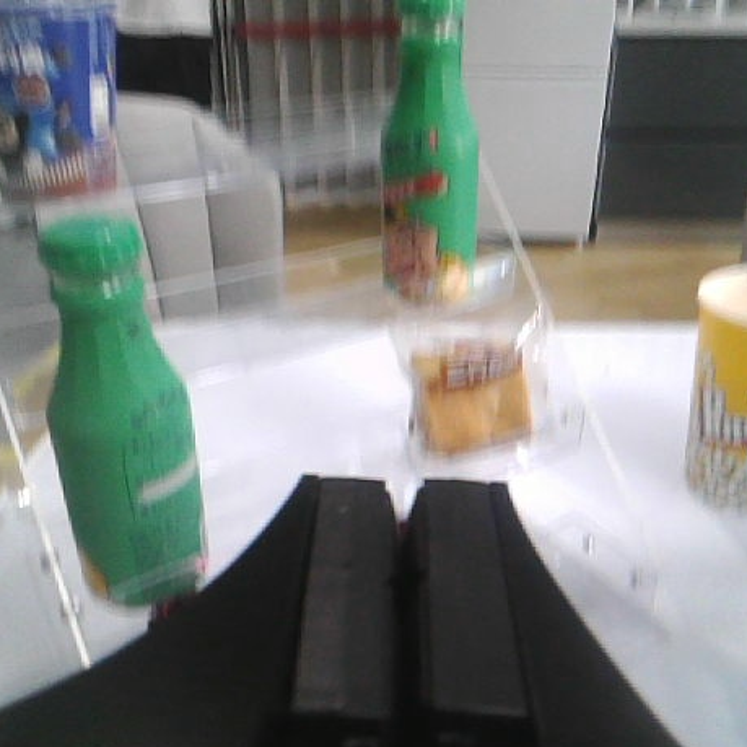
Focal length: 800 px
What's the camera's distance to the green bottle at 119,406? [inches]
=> approximately 14.5 inches
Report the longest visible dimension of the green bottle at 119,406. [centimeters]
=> approximately 19.2 centimeters
